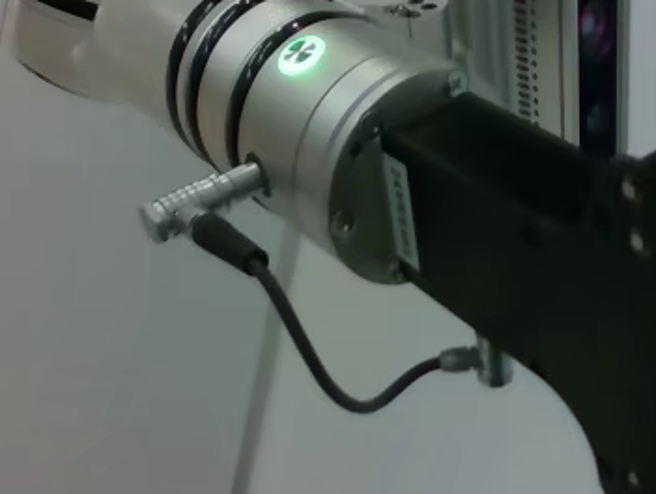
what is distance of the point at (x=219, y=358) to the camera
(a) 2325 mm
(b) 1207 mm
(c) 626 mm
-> (b) 1207 mm
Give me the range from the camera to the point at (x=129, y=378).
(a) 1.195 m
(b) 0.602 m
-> (a) 1.195 m
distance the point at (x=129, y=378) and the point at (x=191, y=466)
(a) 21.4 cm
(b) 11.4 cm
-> (b) 11.4 cm
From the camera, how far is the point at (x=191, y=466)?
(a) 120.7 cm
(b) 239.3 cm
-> (a) 120.7 cm
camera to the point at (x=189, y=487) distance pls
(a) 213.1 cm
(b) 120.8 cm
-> (b) 120.8 cm
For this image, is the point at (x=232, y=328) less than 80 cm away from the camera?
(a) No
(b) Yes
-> (a) No
